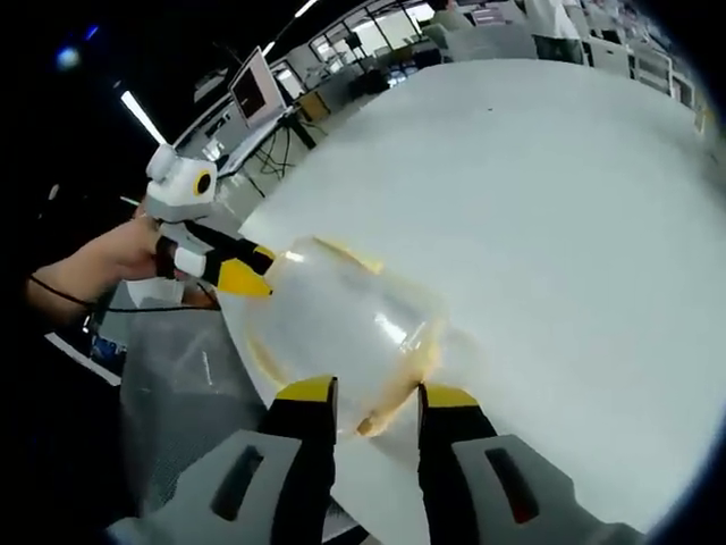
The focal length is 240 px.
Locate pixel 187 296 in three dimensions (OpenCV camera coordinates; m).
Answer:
(-0.619, 0.068, 0.632)

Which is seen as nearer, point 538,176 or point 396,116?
point 538,176

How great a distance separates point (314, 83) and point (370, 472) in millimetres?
5578

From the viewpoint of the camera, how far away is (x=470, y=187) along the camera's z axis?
10.24 inches

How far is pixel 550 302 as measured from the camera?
0.506 ft

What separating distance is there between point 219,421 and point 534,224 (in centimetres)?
41.2

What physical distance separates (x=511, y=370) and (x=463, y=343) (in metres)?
0.046

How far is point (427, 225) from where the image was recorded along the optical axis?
0.262m

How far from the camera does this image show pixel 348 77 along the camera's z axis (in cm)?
355.4

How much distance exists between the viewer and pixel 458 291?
203 mm

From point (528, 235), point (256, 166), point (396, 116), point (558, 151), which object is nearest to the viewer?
point (528, 235)

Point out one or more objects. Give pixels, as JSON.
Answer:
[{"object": "container", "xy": [340, 324]}, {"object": "monitor", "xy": [256, 80]}]

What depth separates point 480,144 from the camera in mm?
295

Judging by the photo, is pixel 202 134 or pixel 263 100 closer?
pixel 263 100

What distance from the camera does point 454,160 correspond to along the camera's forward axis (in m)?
0.301

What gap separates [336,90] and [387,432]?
206.04 inches

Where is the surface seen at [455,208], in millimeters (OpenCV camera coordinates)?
(94, -77, 254)

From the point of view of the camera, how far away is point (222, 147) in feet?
12.765
